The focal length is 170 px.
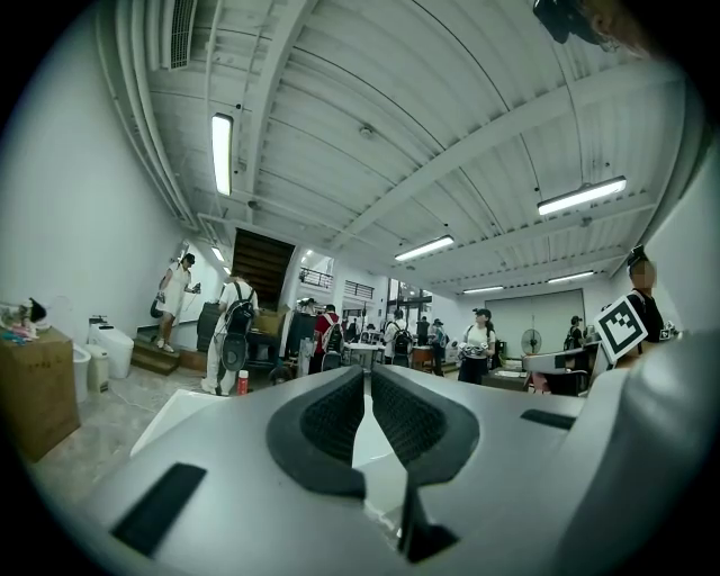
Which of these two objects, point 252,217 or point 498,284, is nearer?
point 252,217

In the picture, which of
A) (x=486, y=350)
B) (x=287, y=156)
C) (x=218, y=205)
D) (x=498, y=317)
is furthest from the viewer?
(x=498, y=317)

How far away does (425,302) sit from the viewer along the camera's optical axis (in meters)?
5.263

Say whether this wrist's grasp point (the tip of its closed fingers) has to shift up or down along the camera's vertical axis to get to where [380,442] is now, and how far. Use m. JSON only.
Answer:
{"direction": "down", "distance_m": 0.800}

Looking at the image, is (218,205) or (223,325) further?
(218,205)

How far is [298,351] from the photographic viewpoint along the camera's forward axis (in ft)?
9.888

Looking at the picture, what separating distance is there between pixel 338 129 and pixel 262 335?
281.5cm

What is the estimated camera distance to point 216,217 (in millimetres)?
2336

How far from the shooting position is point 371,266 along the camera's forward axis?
420.2cm

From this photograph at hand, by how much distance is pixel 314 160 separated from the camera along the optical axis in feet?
5.368

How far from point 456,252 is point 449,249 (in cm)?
18.5

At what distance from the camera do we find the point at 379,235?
10.198 feet

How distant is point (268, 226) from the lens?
2913 mm

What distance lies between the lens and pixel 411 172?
5.508ft

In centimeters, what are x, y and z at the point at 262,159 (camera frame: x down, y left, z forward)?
(-151.6, 119.3, 157.5)

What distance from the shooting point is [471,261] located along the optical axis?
349.1cm

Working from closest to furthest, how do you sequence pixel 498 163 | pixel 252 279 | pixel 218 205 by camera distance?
pixel 498 163
pixel 218 205
pixel 252 279

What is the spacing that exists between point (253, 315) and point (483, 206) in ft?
10.960

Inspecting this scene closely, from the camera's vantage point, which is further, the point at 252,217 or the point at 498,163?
the point at 252,217

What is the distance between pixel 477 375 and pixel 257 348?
11.432 feet

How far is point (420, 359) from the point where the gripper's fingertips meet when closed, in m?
5.161

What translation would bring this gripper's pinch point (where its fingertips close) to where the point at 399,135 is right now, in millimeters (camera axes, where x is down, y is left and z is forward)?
(-1463, -339, 1153)

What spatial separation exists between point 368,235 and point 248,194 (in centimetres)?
212.1

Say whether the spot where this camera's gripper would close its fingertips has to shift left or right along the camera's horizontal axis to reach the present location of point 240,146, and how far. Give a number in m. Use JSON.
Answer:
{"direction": "left", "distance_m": 1.401}

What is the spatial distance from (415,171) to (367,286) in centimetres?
395.1

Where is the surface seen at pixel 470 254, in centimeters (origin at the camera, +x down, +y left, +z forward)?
(-64.1, -222.0, 312.5)

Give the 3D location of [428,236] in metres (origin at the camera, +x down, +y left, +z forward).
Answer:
(-0.883, -1.170, 2.873)
